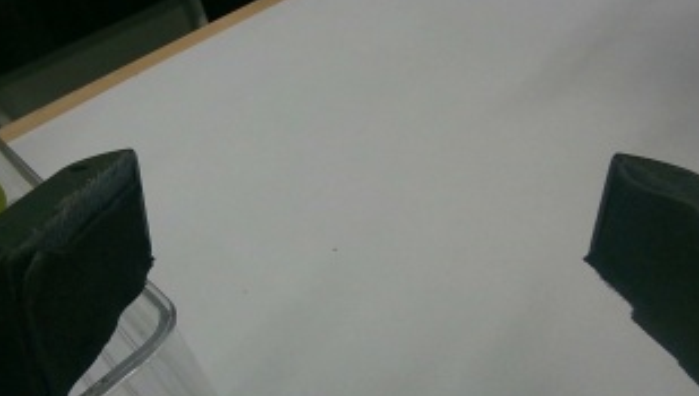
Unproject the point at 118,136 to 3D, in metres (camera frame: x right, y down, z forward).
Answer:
(-0.166, -0.044, 0.347)

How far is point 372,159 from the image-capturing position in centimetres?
27.1

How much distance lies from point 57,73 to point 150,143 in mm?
1545

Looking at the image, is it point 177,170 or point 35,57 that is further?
point 35,57

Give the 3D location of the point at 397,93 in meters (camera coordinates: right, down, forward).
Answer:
(0.031, -0.068, 0.323)

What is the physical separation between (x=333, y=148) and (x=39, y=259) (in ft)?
0.751

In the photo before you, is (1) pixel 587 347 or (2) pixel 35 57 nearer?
(1) pixel 587 347

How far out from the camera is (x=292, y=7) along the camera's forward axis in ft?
1.659

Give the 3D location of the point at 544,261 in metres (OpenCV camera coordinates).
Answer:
(0.077, 0.025, 0.196)

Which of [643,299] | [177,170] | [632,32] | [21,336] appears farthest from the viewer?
[632,32]

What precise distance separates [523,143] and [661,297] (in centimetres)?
18.9

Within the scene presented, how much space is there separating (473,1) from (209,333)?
1.191 feet

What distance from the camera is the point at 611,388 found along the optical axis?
0.154 metres

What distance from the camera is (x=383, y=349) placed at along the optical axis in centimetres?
17.7

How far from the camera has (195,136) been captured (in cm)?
32.6

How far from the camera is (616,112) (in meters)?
0.266

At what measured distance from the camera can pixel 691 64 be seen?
0.949 feet

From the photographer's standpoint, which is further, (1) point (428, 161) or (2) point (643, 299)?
(1) point (428, 161)

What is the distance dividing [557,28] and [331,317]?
0.286 metres

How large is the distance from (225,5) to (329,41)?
7.207 ft

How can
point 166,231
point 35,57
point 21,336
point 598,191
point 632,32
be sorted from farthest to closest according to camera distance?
point 35,57 > point 632,32 > point 166,231 > point 598,191 > point 21,336

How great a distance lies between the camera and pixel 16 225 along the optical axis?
0.216ft

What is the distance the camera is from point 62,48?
1573mm
